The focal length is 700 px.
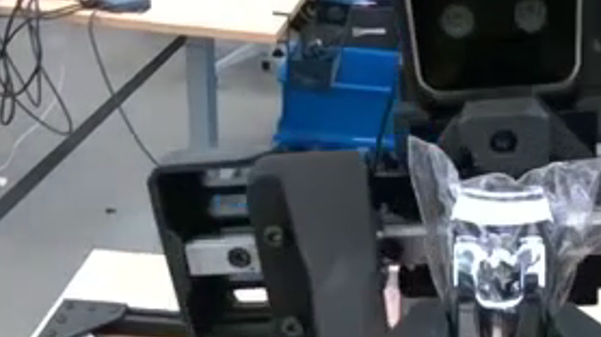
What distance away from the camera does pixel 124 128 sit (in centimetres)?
306.8

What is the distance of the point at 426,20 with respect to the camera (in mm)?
170

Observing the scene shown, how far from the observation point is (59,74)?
3.50m

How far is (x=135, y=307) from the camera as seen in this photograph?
27.37 inches

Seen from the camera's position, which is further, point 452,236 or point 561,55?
point 561,55

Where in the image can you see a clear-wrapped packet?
[491, 255]

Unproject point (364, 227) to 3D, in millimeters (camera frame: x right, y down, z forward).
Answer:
(14, 13, 152)

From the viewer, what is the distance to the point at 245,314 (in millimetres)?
181

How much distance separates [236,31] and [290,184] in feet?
5.40

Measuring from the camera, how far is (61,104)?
3218mm

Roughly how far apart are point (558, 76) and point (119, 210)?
2.42 meters

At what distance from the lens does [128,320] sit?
678 millimetres

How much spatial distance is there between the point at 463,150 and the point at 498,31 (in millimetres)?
31

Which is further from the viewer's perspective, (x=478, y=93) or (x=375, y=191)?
(x=478, y=93)

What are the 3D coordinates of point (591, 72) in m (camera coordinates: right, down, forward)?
(0.073, -0.025, 0.168)

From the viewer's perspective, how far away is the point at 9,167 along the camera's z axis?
2738mm

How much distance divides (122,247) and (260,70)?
5.392 ft

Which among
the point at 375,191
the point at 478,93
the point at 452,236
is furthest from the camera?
the point at 478,93
